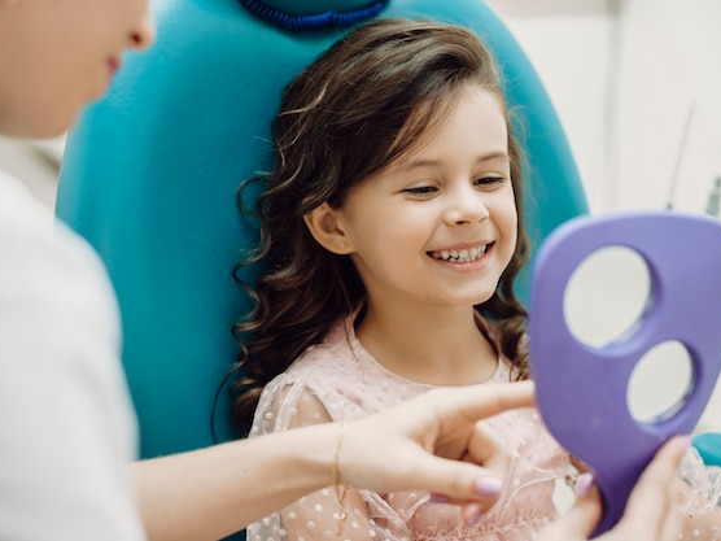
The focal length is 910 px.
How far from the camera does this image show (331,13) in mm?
918

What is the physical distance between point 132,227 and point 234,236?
107mm

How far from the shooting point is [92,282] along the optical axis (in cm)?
39

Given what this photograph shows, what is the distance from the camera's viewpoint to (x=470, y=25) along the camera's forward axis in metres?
0.98

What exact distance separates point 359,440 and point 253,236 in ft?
1.13

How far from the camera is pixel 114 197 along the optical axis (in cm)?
82

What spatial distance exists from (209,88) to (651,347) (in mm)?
501

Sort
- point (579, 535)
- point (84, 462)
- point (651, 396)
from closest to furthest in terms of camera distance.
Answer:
1. point (84, 462)
2. point (579, 535)
3. point (651, 396)

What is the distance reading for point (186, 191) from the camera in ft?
2.82

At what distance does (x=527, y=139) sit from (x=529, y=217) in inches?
3.5

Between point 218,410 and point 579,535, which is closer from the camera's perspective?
point 579,535

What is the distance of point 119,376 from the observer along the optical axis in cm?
40

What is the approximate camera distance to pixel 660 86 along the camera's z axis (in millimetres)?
1712

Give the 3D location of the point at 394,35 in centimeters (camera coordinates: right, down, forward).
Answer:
(3, -23, 90)

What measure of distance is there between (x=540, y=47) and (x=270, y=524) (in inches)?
47.8

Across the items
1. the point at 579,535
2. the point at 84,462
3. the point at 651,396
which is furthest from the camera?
the point at 651,396

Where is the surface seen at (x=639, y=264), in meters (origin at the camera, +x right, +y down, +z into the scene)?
(0.44, -0.01, 1.44)

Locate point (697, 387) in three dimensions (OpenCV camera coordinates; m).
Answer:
(0.22, 0.08, 0.59)

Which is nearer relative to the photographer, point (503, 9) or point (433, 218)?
point (433, 218)

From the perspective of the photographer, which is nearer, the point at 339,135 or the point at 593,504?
the point at 593,504

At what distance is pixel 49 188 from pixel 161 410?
4.51 ft

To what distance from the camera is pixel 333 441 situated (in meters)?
0.64

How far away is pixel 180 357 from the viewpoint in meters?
0.86
